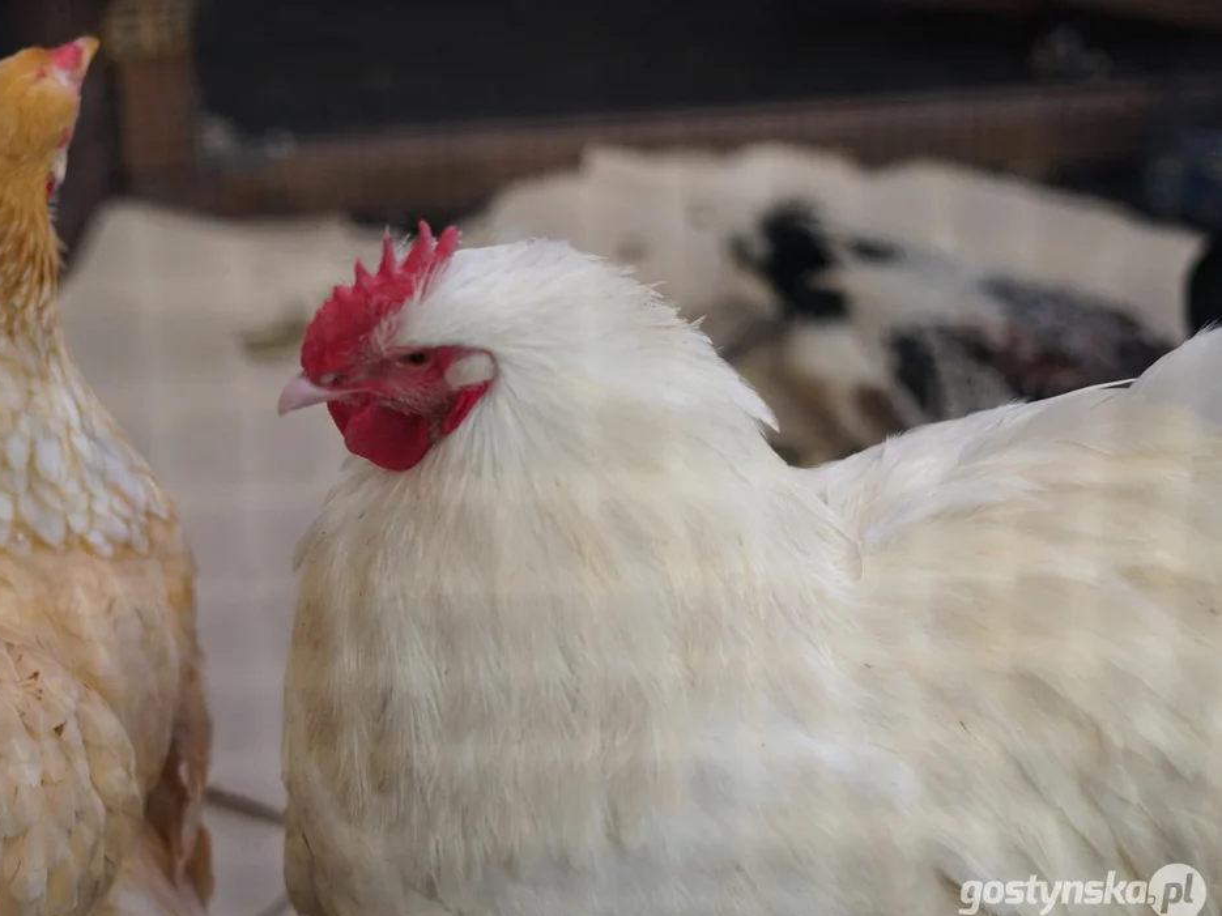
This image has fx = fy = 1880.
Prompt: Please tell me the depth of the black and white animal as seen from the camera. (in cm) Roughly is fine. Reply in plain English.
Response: Close to 110 centimeters.

